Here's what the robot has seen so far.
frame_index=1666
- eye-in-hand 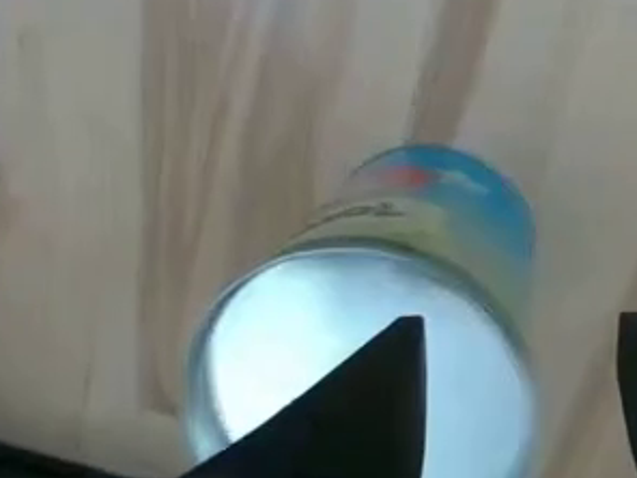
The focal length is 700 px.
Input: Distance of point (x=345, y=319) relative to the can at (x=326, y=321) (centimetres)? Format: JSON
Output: {"answer_cm": 0.4}
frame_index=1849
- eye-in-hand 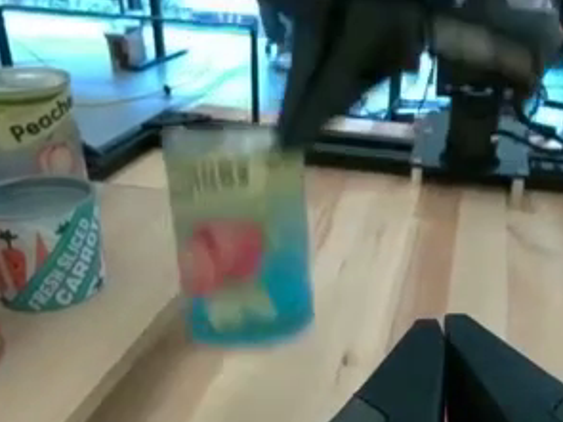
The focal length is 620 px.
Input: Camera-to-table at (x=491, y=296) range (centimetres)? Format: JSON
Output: {"answer_cm": 44.9}
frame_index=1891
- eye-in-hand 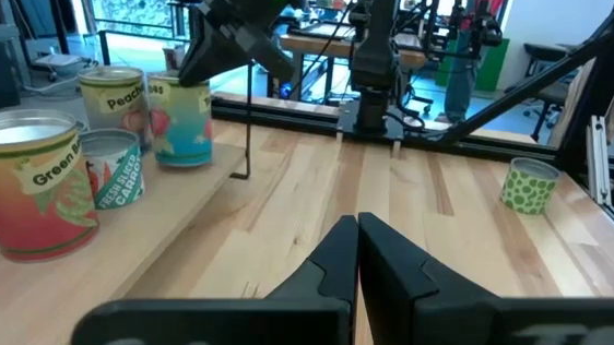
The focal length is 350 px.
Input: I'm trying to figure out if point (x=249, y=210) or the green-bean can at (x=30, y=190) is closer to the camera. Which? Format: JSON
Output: {"answer": "green-bean can at (x=30, y=190)"}
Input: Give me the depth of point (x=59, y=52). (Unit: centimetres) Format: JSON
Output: {"answer_cm": 366.8}
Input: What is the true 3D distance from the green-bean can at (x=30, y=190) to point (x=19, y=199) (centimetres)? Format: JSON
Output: {"answer_cm": 1.0}
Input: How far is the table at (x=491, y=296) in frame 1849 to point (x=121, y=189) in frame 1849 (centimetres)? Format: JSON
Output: {"answer_cm": 30.8}
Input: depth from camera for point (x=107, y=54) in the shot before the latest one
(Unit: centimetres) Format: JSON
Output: {"answer_cm": 424.3}
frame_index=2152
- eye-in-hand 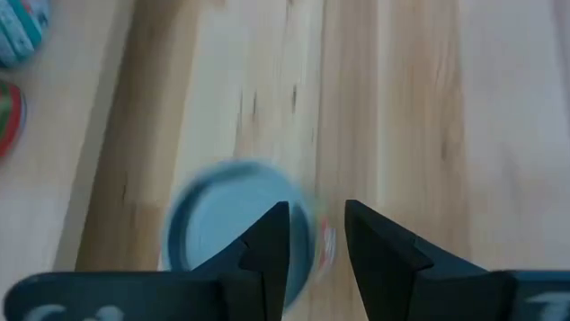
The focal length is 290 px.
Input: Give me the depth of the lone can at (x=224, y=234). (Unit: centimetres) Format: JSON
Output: {"answer_cm": 12.8}
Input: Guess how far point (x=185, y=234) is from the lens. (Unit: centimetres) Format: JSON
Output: {"answer_cm": 12.9}
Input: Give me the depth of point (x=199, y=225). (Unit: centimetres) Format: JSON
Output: {"answer_cm": 12.9}
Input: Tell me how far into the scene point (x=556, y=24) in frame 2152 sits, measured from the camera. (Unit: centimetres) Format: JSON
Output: {"answer_cm": 15.0}
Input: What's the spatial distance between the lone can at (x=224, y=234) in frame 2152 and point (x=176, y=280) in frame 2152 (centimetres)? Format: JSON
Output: {"answer_cm": 9.6}
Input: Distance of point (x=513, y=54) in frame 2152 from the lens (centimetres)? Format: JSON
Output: {"answer_cm": 15.3}
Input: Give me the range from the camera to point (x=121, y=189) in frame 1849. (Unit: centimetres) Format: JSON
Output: {"answer_cm": 53.0}
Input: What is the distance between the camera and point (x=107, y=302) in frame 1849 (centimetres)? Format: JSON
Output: {"answer_cm": 38.2}
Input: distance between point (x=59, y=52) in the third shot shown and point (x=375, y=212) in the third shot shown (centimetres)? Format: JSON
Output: {"answer_cm": 432.8}
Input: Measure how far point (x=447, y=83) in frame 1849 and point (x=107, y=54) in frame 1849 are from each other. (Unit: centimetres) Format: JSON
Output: {"answer_cm": 393.0}
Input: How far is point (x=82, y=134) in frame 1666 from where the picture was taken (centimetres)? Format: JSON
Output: {"answer_cm": 24.5}
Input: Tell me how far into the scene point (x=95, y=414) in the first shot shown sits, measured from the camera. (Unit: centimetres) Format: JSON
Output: {"answer_cm": 27.9}
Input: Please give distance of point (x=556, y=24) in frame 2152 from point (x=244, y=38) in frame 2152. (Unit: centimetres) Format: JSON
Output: {"answer_cm": 18.3}
